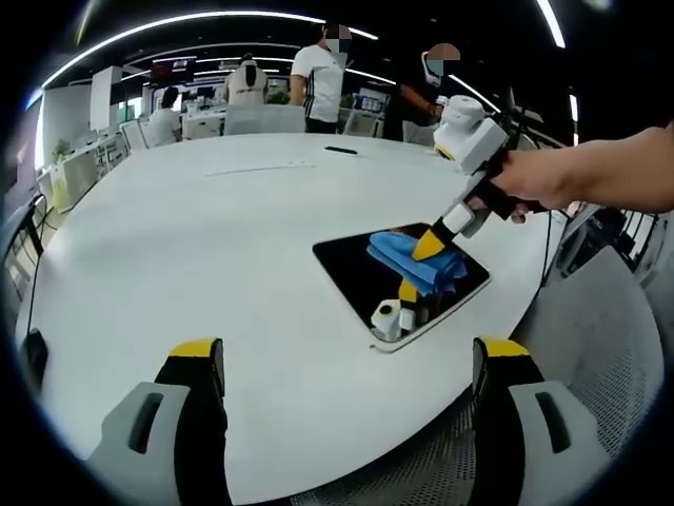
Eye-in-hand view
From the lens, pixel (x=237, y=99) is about 168.0 centimeters away.
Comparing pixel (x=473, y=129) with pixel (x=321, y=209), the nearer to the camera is pixel (x=473, y=129).
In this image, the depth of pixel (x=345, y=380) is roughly 16.4 centimeters.
